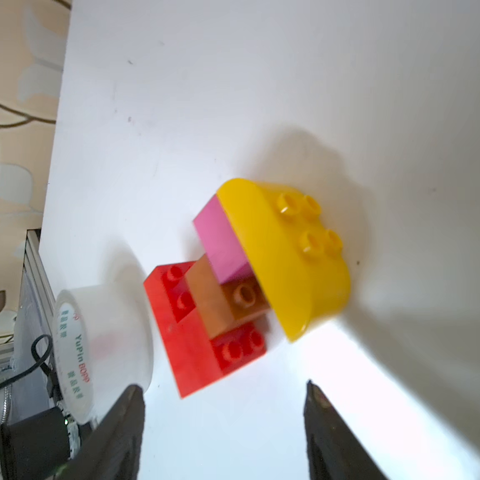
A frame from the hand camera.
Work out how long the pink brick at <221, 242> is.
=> 30 millimeters
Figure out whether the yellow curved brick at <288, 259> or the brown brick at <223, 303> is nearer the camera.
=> the yellow curved brick
